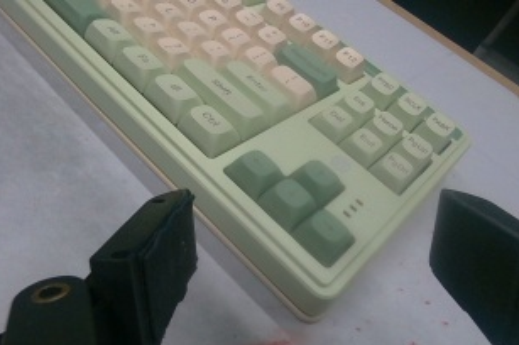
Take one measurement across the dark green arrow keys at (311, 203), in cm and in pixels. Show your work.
Actual size ≈ 5.4 cm
Endpoints: (255, 151), (352, 242)
Size in the image = √((352 - 255)² + (242 - 151)²) = 133 px
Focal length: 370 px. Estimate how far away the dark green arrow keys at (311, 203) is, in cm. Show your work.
Depth = focal length · actual size / size in the image = 370 · 5.4 / 133 = 15.0 cm
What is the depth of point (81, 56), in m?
0.17
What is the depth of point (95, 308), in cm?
6.4
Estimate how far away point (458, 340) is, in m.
0.16
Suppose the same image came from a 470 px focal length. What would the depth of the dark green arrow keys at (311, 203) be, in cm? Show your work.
Depth = focal length · actual size / size in the image = 470 · 5.4 / 133 = 19.1 cm
